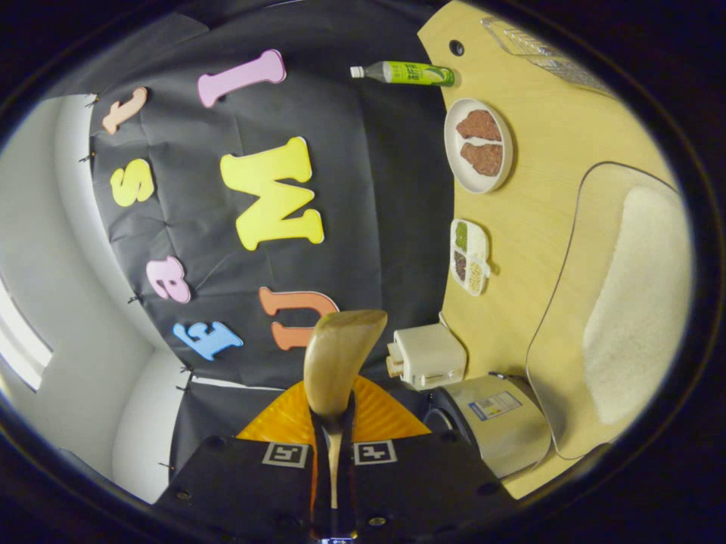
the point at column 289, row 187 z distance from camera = 636 mm
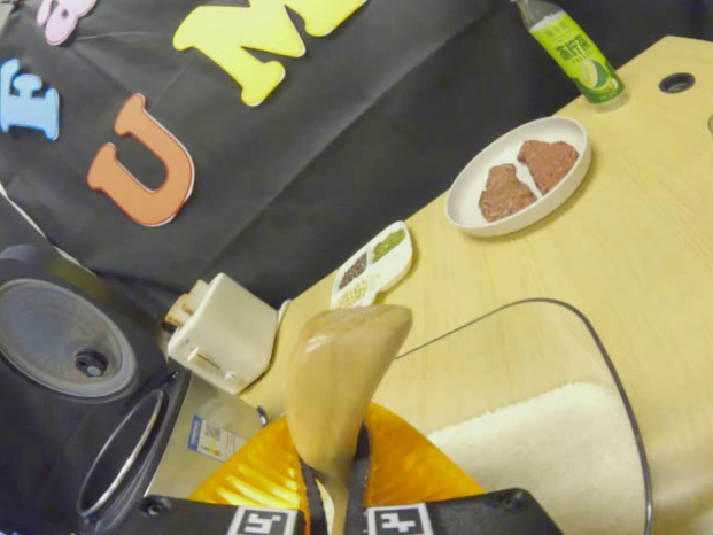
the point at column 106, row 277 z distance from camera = 879 mm
